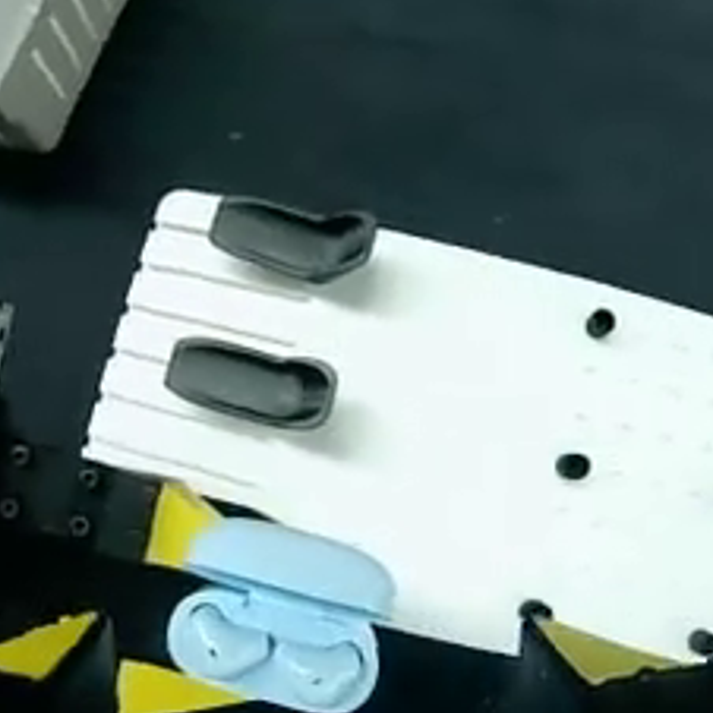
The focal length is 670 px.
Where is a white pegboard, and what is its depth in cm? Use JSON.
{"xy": [474, 377], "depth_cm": 26.7}
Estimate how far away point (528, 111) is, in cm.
29.2
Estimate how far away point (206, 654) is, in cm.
14.1
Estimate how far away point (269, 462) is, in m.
0.27
